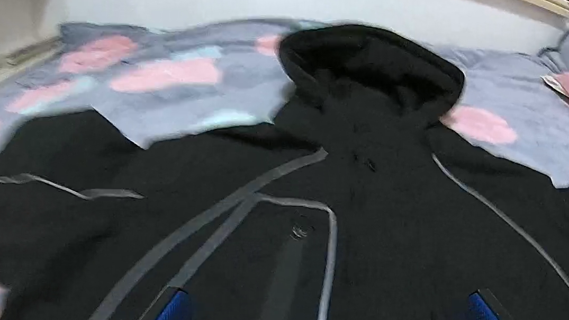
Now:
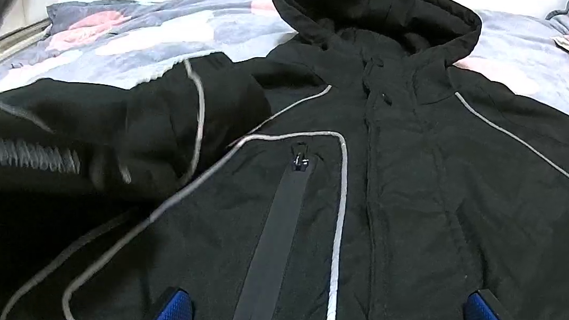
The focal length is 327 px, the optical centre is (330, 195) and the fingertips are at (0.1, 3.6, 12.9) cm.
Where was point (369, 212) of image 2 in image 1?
[350, 278]
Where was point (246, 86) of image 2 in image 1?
[253, 150]
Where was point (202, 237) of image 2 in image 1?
[222, 287]
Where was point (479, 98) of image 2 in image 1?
[455, 161]
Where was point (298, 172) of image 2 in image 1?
[295, 240]
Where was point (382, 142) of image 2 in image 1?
[367, 210]
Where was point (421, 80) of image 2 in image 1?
[404, 146]
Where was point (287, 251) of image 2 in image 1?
[287, 306]
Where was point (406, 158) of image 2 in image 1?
[387, 224]
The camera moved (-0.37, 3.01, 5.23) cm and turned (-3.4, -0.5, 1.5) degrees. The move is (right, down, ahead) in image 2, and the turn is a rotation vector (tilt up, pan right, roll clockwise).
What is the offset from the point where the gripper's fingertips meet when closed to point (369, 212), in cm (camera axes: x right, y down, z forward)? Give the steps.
Match in image 1: (350, 278)
Lens distortion: small
With the camera's turn undone = (350, 278) rotated by (3.4, 0.5, -1.5) degrees = (354, 257)
Disparity in y = 257 - 212 = 45 px
Pixels from centre = 257 - 195 = 62 px
Depth = (focal length * move down - pixels from centre * move ahead) / disparity = (327 * 3.01 - 62 * 5.23) / 45 = (984.27 - 324.26) / 45 = 660.01 / 45 = 14.7 cm
Right of the camera = (x - centre x) * depth / focal length = (369 - 330) * 14.7 / 327 = 1.8 cm
Down from the camera = (y - centre y) * depth / focal length = (212 - 195) * 14.7 / 327 = 0.8 cm
From the fingertips = (right, down, depth) - fingertips = (1.8, 0.8, 14.7) - (0.1, 3.6, 12.9) = (1.7, -2.8, 1.8) cm
Between the fingers? no
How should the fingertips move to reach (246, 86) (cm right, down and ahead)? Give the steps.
Match in image 1: (253, 150)
Lens distortion: too large to triangulate
Estimated depth ≈ 19.7 cm
Right of the camera ≈ -5.3 cm
Down from the camera ≈ -7.1 cm
From the fingertips = (right, down, depth) - fingertips = (-5.3, -7.1, 19.7) - (0.1, 3.6, 12.9) = (-5.4, -10.7, 6.8) cm
Between the fingers? no
